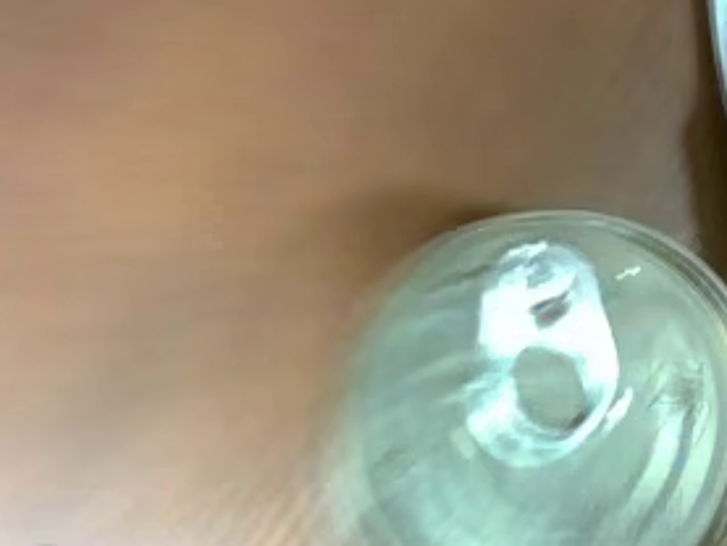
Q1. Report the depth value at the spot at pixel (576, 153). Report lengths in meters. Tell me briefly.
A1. Maybe 0.166 m.

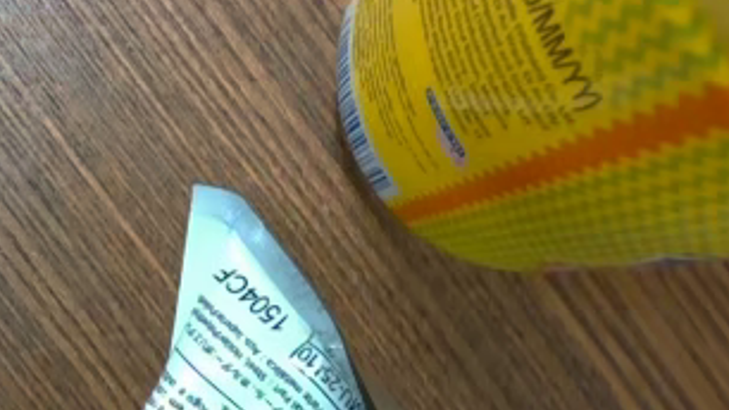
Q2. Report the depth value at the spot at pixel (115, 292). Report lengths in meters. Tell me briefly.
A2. Maybe 0.111 m.

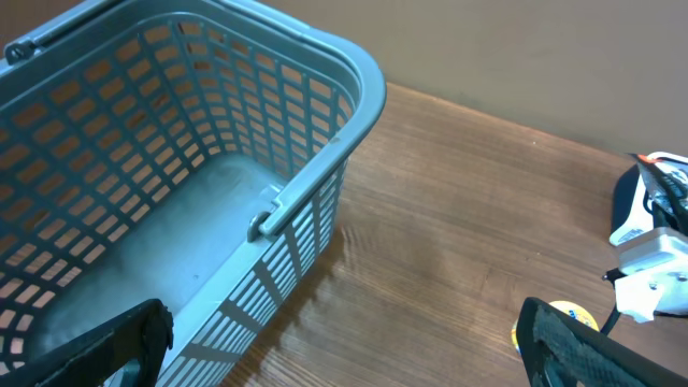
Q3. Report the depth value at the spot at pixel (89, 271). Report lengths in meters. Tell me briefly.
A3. Maybe 0.440 m.

